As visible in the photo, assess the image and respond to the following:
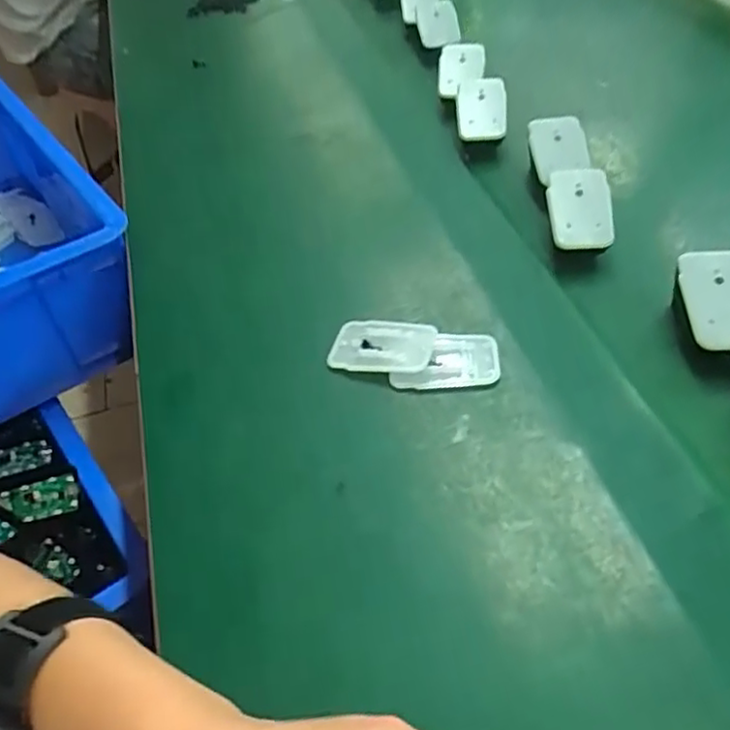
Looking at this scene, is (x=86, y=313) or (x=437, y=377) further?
(x=86, y=313)

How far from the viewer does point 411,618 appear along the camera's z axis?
338 millimetres

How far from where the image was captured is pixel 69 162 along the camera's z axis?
1.959ft

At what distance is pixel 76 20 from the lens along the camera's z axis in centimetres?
111.1

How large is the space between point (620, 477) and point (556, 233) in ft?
0.60

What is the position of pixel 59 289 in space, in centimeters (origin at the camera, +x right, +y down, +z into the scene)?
(-25.2, -6.2, 53.8)

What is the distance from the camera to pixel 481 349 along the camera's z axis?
0.42 m

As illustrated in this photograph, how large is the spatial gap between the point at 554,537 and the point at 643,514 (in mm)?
48

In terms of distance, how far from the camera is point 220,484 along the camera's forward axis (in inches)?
14.96

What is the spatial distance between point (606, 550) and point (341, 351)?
20.6 cm

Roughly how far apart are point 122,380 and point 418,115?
0.76m

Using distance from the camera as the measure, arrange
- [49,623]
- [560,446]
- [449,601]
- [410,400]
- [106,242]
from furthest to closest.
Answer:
[106,242] → [410,400] → [560,446] → [449,601] → [49,623]

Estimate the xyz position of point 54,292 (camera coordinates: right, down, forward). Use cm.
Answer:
(-25.6, -5.9, 53.9)

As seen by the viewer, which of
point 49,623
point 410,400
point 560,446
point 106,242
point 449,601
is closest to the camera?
point 49,623

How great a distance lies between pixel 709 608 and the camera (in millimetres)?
306

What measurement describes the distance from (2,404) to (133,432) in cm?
77.9

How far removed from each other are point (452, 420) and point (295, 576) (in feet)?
0.42

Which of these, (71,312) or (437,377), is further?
(71,312)

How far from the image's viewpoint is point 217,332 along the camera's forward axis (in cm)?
92.5

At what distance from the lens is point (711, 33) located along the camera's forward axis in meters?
0.76

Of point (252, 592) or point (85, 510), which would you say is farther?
point (85, 510)

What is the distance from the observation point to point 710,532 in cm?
33.4

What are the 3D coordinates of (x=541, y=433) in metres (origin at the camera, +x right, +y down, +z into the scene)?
(0.103, 0.040, 0.381)
